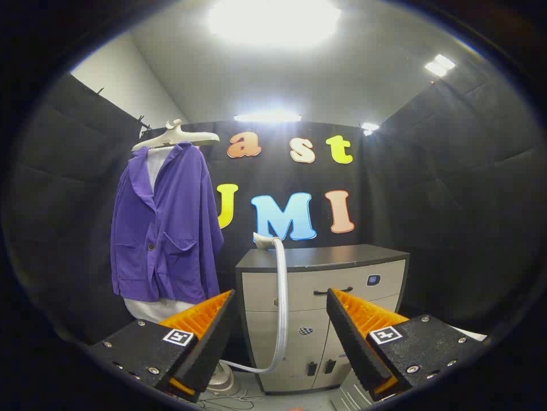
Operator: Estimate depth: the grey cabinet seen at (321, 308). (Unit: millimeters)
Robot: 441 millimeters.
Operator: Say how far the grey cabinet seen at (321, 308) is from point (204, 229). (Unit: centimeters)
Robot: 42.6 centimeters.
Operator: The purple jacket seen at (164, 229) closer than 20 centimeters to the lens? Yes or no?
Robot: No.
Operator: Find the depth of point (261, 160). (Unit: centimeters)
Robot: 115.3 centimeters.
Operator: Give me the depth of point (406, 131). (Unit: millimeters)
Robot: 788 millimeters.
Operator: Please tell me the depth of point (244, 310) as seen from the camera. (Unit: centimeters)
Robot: 44.2 centimeters.
